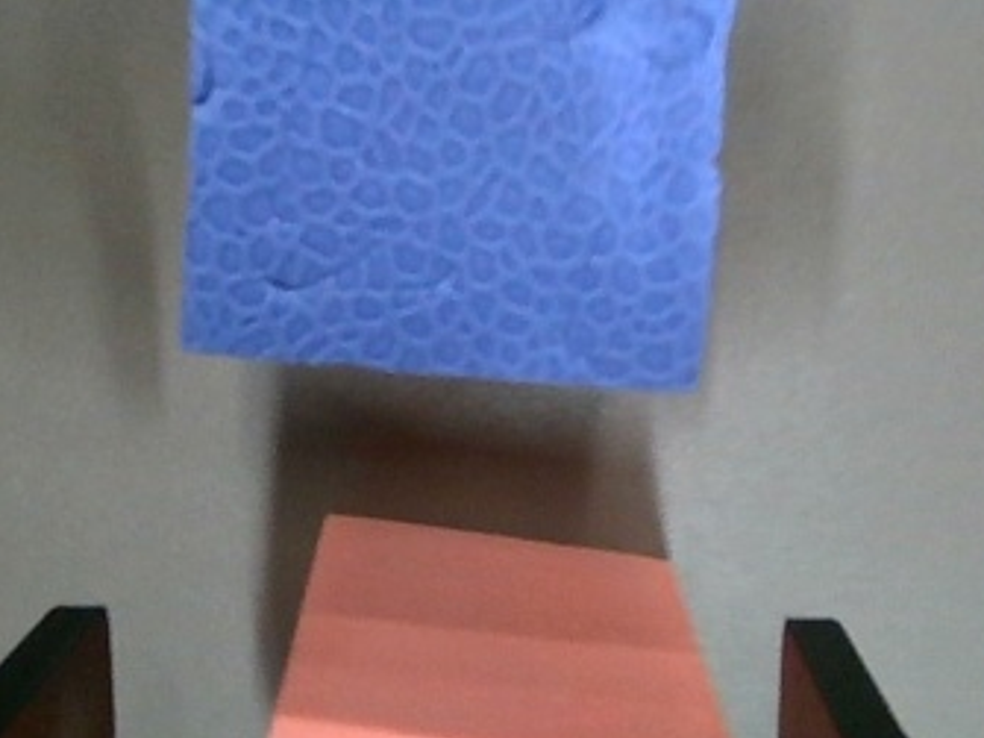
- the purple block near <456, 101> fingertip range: 0.087 meters
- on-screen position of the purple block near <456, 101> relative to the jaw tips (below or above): above
